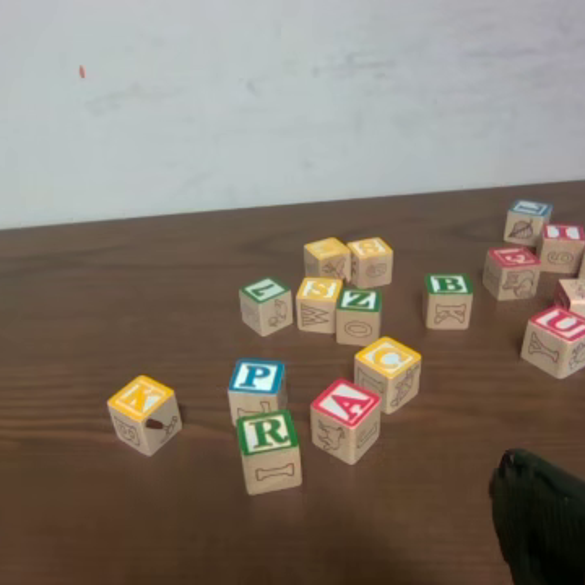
Input: Tapping the blue-lettered cube at column 259, row 374 on its left side as the camera sees it: will that move the blue-lettered cube at column 259, row 374 away from the yellow block at column 143, row 395? Return JSON.
Output: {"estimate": "yes"}
Input: Would a hand coming straight in from the left edge of the frame pass the yellow block at column 143, row 395's horizontal position before reaching the blue-lettered cube at column 259, row 374's? Return JSON.
Output: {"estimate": "yes"}
